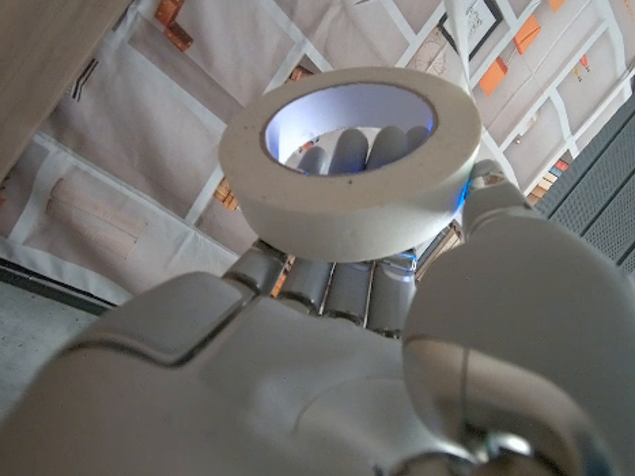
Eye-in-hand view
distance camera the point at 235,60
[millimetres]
531 millimetres
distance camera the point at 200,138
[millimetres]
560 millimetres
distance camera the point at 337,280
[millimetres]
122 millimetres
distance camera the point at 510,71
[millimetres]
606 millimetres
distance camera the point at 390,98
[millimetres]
152 millimetres
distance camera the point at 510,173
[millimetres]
689 millimetres
